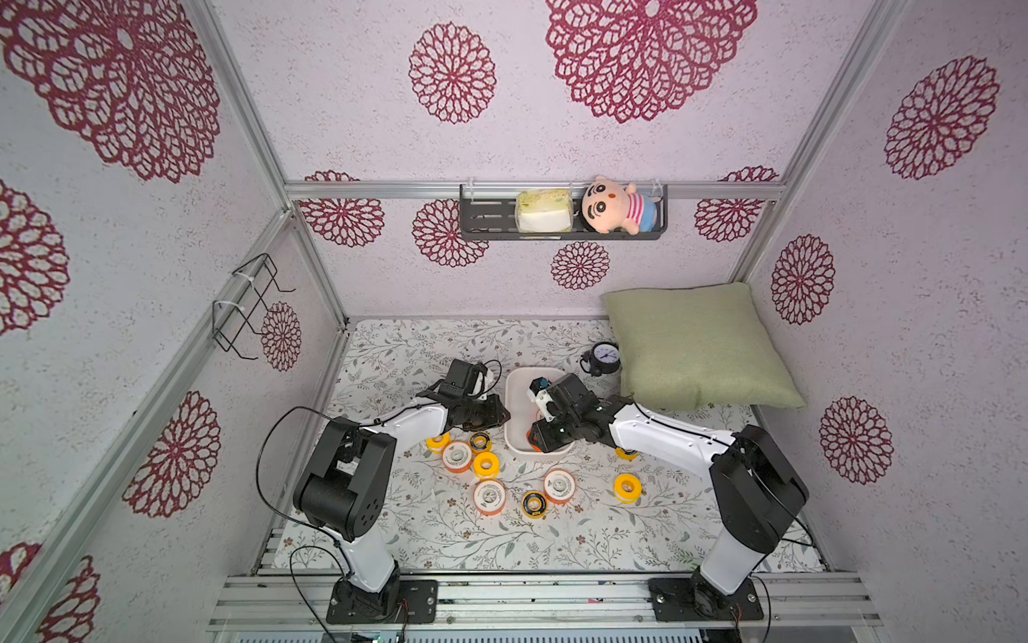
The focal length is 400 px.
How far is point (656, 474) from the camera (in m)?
0.924
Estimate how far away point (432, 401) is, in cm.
68.8
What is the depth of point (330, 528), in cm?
51.5
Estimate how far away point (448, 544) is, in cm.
82.8
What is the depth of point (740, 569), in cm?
57.9
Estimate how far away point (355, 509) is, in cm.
47.4
